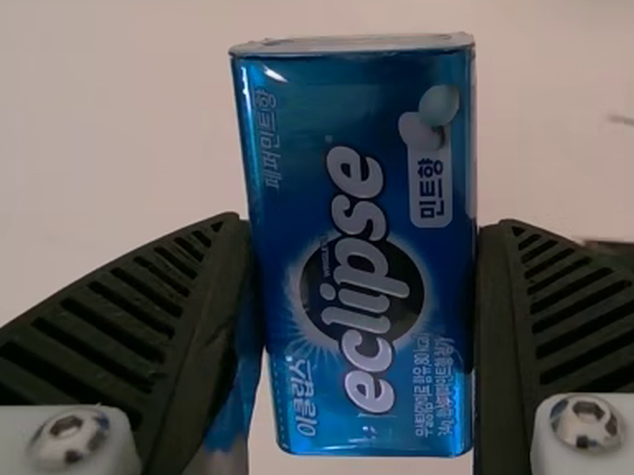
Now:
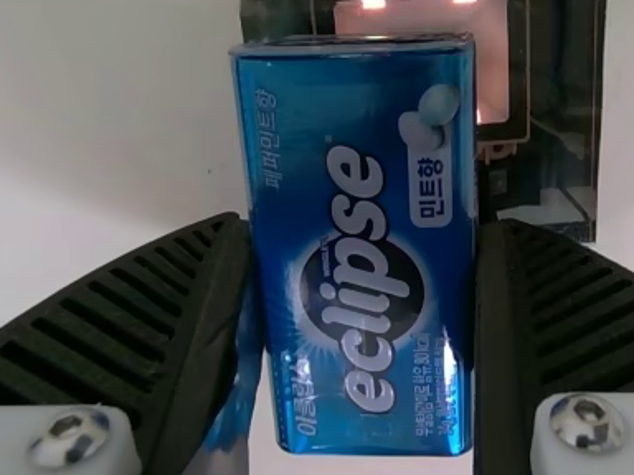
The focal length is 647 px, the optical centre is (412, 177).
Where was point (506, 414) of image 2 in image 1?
on the gripper
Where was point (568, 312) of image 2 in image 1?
on the gripper
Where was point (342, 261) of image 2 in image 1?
moved
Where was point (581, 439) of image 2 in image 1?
on the gripper
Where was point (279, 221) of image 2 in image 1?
on the gripper
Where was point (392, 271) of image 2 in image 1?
moved
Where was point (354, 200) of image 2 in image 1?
moved
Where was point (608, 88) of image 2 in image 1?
out of view
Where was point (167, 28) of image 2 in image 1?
hidden
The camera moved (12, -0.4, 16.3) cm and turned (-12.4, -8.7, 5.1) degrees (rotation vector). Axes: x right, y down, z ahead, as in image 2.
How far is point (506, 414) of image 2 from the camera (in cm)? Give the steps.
Same point in image 1: it moves with the camera, so can't triangulate
Depth by eye ≈ 7.6 cm
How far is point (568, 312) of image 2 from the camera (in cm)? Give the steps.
Same point in image 1: it moves with the camera, so can't triangulate
Depth by eye ≈ 9.5 cm
